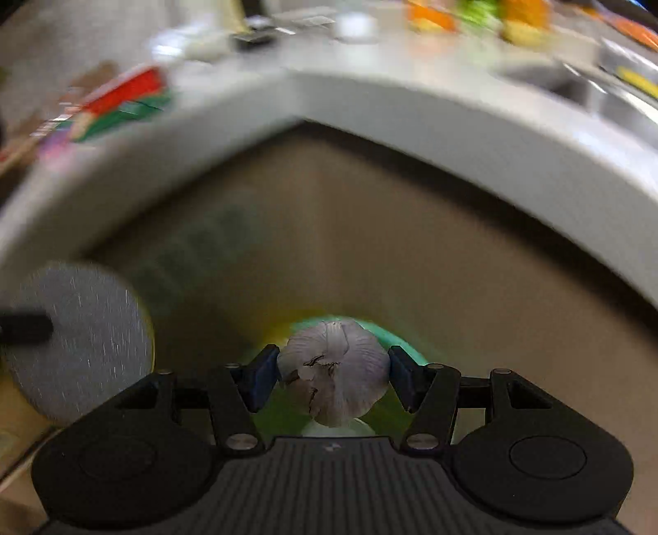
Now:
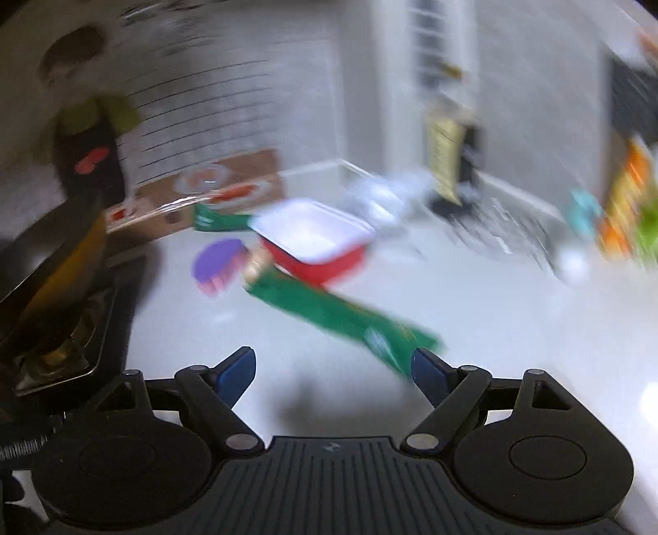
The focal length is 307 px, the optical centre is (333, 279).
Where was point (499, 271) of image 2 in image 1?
[276, 54]
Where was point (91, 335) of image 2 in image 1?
out of view
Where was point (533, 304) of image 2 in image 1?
[302, 57]
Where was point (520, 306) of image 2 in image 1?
[285, 61]
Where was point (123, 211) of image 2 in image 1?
[6, 153]
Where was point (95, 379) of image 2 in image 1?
out of view
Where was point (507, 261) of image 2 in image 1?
[289, 49]
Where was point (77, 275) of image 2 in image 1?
out of view
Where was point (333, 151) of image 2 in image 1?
hidden
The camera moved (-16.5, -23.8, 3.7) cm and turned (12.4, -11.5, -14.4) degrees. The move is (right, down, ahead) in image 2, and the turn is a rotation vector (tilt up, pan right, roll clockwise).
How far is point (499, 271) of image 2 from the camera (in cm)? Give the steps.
Match in image 1: (276, 54)
Lens distortion: too large to triangulate
Depth by eye ≈ 38.7 cm
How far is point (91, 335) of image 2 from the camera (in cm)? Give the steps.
Match in image 1: out of view, so can't triangulate
Depth by eye ≈ 34.0 cm
